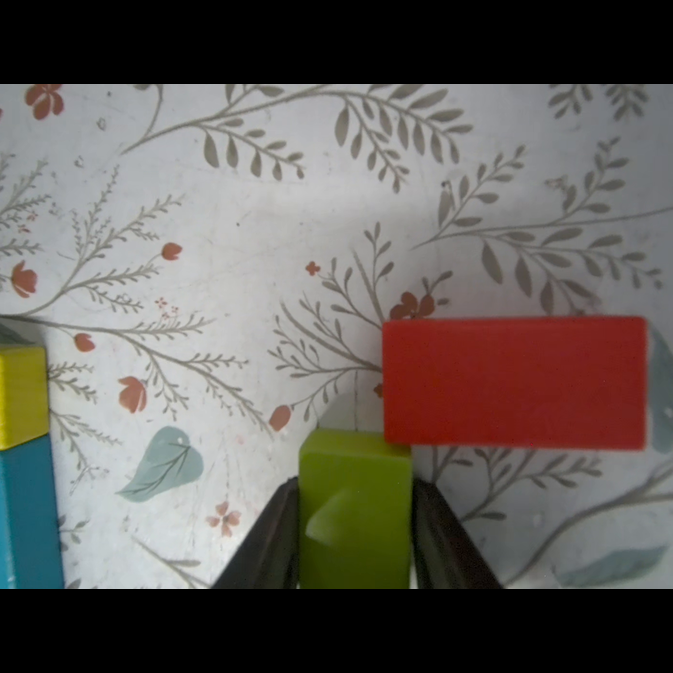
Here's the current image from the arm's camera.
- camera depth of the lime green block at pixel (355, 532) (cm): 8.5
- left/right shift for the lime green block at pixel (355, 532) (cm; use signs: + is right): -0.2
